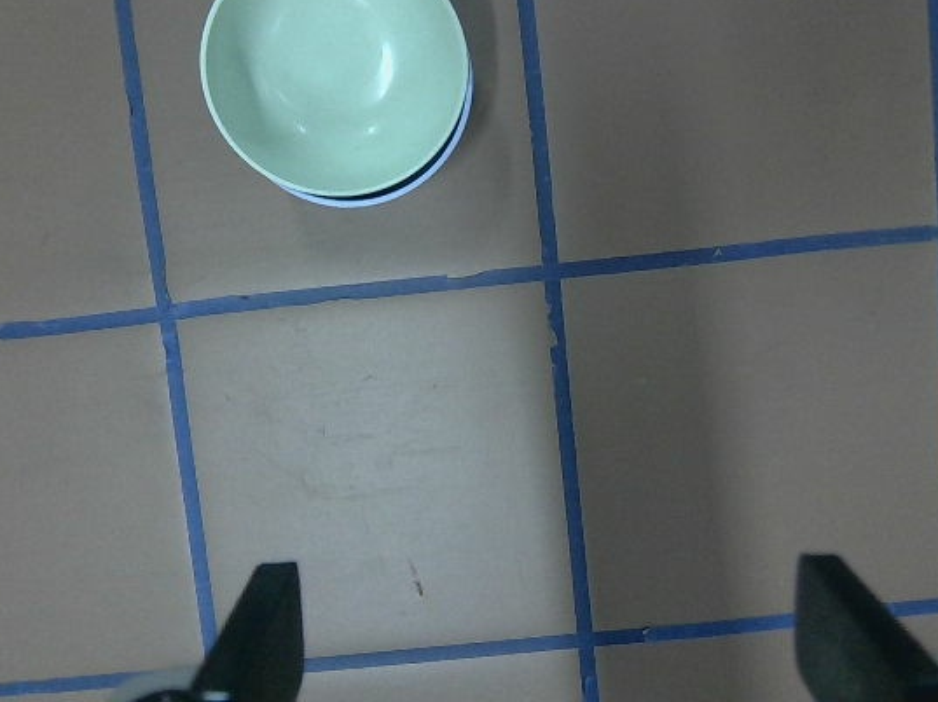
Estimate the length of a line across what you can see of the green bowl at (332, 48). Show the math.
Real size ≈ 14.1 cm
Edges: (201, 65), (469, 65)
Size in the image = 469 - 201 = 268 px
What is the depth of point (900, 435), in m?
0.51
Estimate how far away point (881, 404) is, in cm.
50.4
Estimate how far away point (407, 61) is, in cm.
47.2
